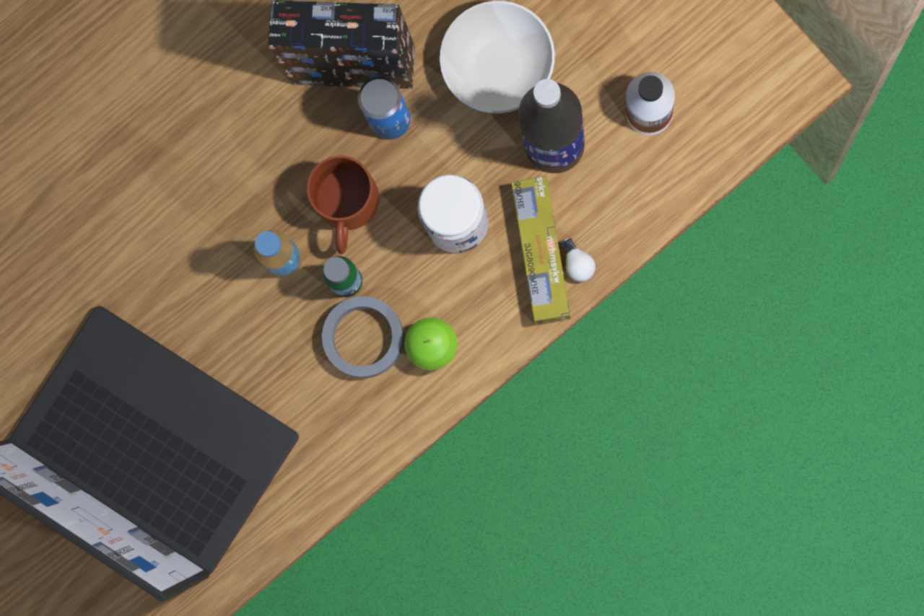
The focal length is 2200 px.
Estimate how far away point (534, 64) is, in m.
2.80
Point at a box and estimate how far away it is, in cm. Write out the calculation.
Pixel: (541, 250)
Edge pixels: (529, 179), (552, 321)
Apparent size = sqrt((552 - 529)^2 + (321 - 179)^2) = 144 px
Physical size: about 18.1 cm
Distance from the camera = focal length * physical size / apparent size = 2200 * 18.1 / 144 = 276.5 cm
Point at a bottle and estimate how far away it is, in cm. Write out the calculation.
Pixel: (650, 103)
Edge pixels: (626, 101), (673, 105)
Apparent size = sqrt((673 - 626)^2 + (105 - 101)^2) = 47 px
Physical size: about 5.7 cm
Distance from the camera = focal length * physical size / apparent size = 2200 * 5.7 / 47 = 266.8 cm
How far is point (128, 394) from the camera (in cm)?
278.4
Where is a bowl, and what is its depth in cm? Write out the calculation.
Pixel: (496, 55)
Edge pixels: (454, 94), (537, 16)
Apparent size = sqrt((537 - 454)^2 + (94 - 16)^2) = 114 px
Physical size: about 14.4 cm
Distance from the camera = focal length * physical size / apparent size = 2200 * 14.4 / 114 = 277.9 cm
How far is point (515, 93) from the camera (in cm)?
279.9
